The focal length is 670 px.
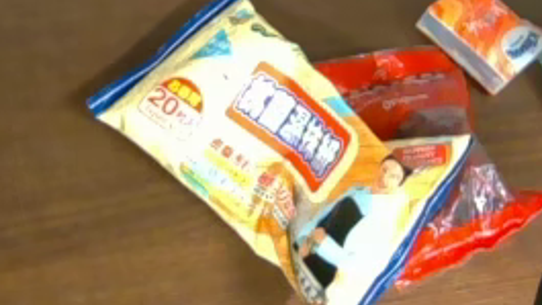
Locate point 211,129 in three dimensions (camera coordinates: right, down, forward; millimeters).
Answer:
(-37, -14, 405)

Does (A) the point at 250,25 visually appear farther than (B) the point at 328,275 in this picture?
Yes

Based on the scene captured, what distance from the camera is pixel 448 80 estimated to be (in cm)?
45.6

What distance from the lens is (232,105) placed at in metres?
0.404

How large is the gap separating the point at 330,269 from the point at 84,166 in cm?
17.4

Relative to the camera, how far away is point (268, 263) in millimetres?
417

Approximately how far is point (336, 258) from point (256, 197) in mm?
65

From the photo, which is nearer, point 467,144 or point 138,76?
point 467,144

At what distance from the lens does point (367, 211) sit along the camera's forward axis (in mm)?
354

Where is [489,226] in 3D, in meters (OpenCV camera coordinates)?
(0.120, 0.039, 0.387)

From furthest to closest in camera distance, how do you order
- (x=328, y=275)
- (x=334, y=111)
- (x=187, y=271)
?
(x=187, y=271), (x=334, y=111), (x=328, y=275)

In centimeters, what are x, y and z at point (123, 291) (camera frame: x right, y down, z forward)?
(-8.8, 8.2, 39.9)

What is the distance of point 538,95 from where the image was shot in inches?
19.17

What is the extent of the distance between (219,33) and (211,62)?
0.025 meters

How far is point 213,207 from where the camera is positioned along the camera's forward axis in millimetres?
412

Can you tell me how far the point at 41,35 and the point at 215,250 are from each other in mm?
199

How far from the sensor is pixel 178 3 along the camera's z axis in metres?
0.486

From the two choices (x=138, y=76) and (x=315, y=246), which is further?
(x=138, y=76)

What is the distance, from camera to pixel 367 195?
0.356 m

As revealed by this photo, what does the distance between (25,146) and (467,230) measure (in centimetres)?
27.6

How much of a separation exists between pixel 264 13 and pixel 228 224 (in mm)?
165

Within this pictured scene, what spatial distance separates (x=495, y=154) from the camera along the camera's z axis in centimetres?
46.4

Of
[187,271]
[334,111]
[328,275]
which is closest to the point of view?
[328,275]
